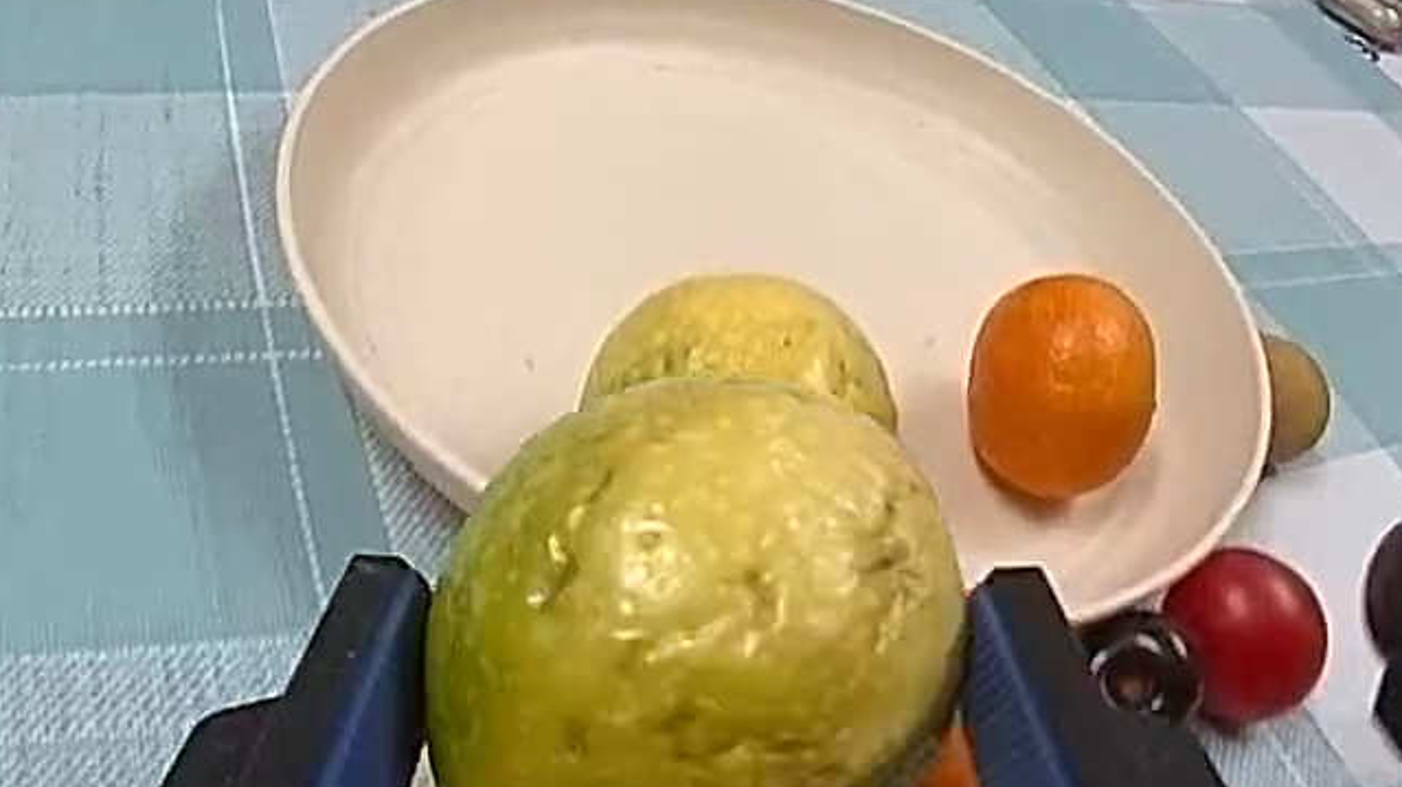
Input: Ignore everything else; how wide is the orange near [1065, 358]?
[A] 0.8 in [B] 1.3 in [C] 0.5 in
Output: B
Input: Depth reading at the large green-yellow fruit near [701, 606]?
[A] 4.0 in [B] 19.3 in [C] 8.8 in
Output: A
Input: Does the red fruit near [1249, 614] or the cream plate near [516, 150] sit farther from the camera?
[A] the cream plate [B] the red fruit
Output: A
Input: Need depth of the orange near [1065, 358] from the camera.
[A] 13.1 in [B] 8.8 in
Output: B
